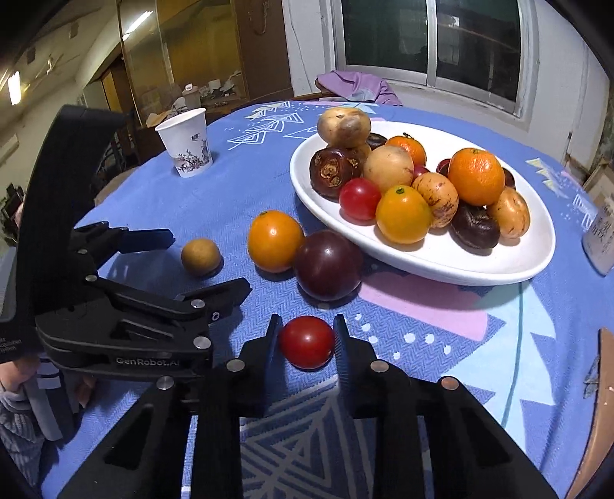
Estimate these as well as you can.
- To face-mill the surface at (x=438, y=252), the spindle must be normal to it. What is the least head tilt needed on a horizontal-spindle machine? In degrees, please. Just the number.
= 88
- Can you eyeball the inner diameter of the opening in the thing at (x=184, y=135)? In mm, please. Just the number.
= 64
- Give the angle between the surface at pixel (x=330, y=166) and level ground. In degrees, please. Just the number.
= 49
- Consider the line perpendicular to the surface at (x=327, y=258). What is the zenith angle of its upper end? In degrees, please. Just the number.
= 28
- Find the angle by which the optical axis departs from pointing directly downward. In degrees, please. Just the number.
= 43
